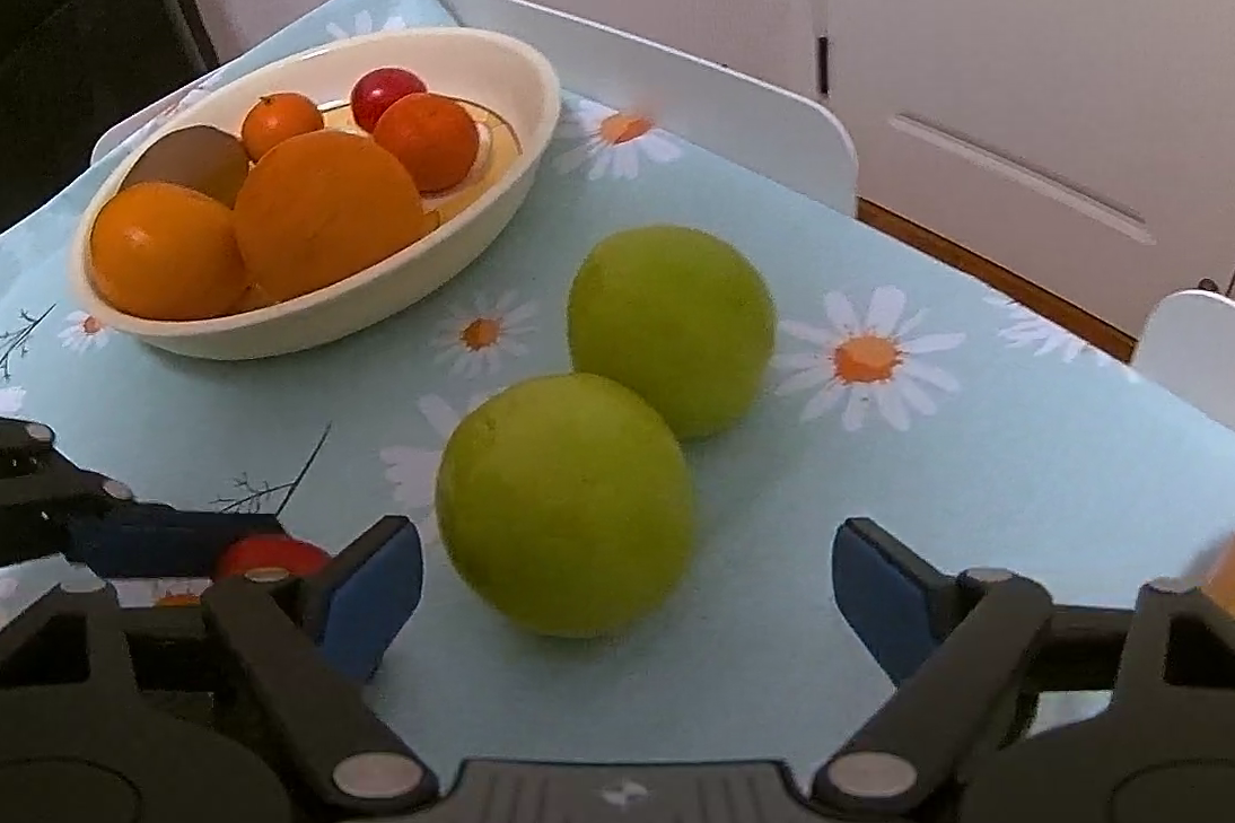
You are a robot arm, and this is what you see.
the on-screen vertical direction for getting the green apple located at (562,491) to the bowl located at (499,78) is up
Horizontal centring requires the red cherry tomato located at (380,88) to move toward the right.
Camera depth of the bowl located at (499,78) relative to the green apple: farther.
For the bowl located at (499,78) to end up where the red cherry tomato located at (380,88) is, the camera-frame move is 0.050 m left, 0.004 m down and 0.005 m back.
